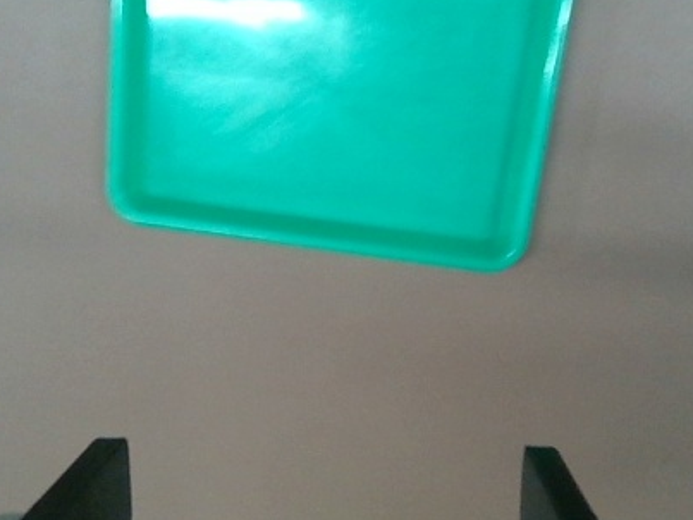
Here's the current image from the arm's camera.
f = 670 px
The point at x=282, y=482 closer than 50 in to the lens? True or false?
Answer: True.
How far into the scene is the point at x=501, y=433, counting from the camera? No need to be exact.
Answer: About 60 cm.
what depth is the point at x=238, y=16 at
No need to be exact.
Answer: About 51 cm.
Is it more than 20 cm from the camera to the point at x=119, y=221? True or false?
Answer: True.
